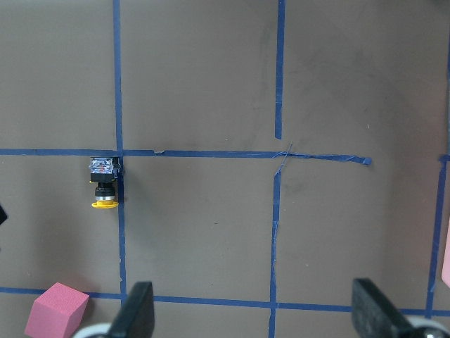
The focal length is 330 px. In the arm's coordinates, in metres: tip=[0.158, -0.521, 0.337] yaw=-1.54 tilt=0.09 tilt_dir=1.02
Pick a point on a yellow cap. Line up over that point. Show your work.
Yellow cap: at (100, 204)
Where the gripper would land: (252, 195)
Offset right in the image: about -0.225 m
Offset up in the image: about -0.006 m
Image right, in the arm's axes = (cos(yaw), sin(yaw)) = (cos(-1.54), sin(-1.54)) = (0.031, -1.000)
Image up, in the arm's axes = (-sin(yaw), cos(yaw)) = (1.000, 0.031)
Move = offset right * image right + offset up * image up = -0.225 * (0.031, -1.000) + (-0.006) * (1.000, 0.031) = (-0.013, 0.225) m
New position = tip + move = (0.158, -0.521) + (-0.013, 0.225) = (0.145, -0.296) m
Distance to move = sqrt((-0.013)^2 + 0.225^2) = 0.225 m
Lined up before moving (within 0.02 m)? 0.225 >= 0.02, so no
